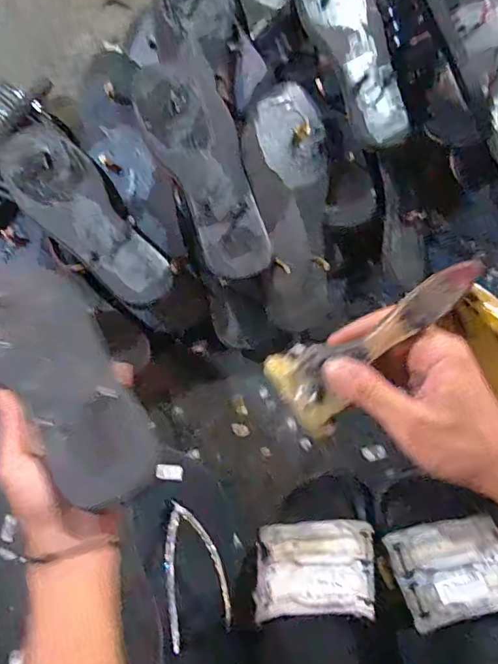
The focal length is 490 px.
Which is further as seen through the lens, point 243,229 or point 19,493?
point 243,229

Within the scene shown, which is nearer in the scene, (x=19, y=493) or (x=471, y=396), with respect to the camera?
(x=471, y=396)

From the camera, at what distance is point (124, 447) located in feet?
1.63

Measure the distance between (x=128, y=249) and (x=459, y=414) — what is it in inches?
13.65

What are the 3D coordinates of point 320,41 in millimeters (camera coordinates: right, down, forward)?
(77, -315, 526)

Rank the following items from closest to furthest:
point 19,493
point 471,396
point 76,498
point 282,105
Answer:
point 471,396 < point 19,493 < point 76,498 < point 282,105

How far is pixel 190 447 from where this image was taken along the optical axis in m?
0.53

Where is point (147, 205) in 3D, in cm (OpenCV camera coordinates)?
(-10.9, -13.5, 52.6)

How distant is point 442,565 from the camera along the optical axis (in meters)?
0.45

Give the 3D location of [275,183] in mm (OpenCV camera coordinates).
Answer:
(28, -154, 507)

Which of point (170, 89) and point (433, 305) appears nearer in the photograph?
point (433, 305)

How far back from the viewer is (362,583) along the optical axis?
0.46m

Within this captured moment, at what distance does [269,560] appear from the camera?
18.83 inches

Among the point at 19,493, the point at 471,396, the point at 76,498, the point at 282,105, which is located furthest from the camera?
the point at 282,105

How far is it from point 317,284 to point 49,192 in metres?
0.29

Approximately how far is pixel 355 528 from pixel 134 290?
0.31 meters

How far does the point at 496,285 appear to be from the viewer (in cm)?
58.3

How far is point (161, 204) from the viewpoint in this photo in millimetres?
528

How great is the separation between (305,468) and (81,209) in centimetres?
35.8

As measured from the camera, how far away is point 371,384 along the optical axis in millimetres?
305

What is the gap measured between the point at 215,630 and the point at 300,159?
47.1cm

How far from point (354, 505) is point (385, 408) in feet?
0.83

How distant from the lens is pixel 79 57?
0.64m
